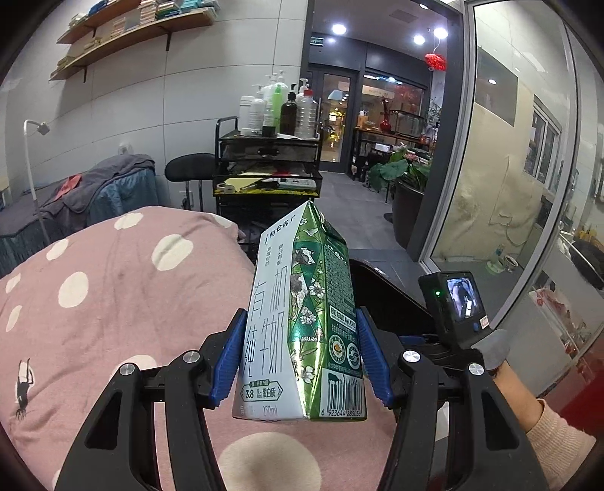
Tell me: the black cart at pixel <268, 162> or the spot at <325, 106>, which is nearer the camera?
the black cart at pixel <268, 162>
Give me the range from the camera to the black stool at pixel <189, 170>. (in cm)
94.4 centimeters
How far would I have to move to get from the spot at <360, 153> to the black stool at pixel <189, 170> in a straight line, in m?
3.606 meters
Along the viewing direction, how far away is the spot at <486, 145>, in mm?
1092 millimeters
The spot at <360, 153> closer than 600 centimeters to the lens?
yes
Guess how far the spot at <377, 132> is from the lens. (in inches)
141.4 inches
